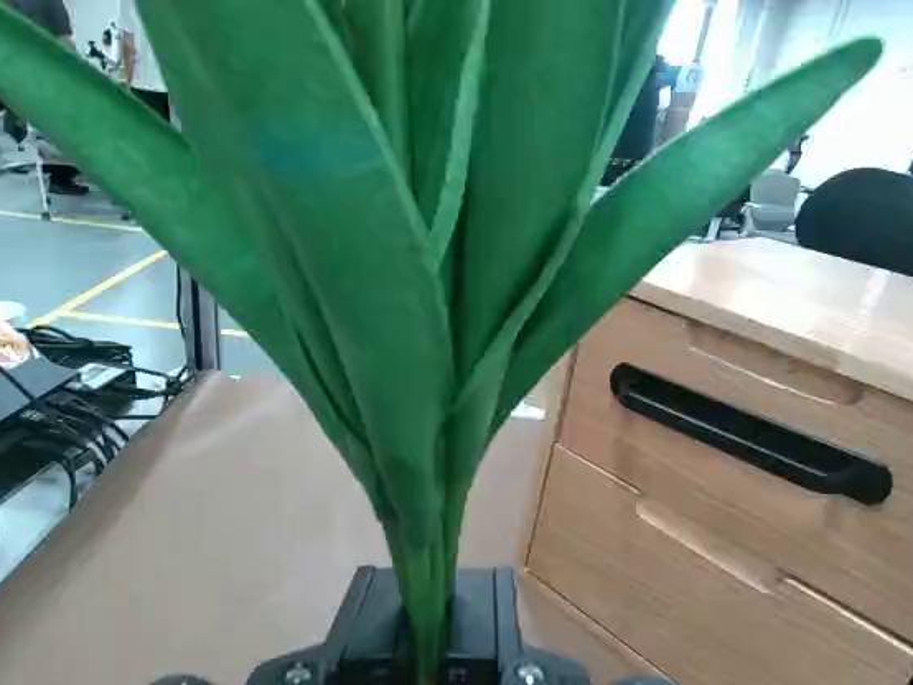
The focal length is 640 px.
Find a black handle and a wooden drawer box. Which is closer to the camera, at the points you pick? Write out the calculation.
Black handle: pixel (821, 468), depth ≈ 39.4 cm
Wooden drawer box: pixel (791, 667), depth ≈ 46.0 cm
Compare the depths: 39.4 < 46.0
Answer: black handle
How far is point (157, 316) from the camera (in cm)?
298.6
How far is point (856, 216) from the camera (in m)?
1.192
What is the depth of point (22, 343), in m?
0.789
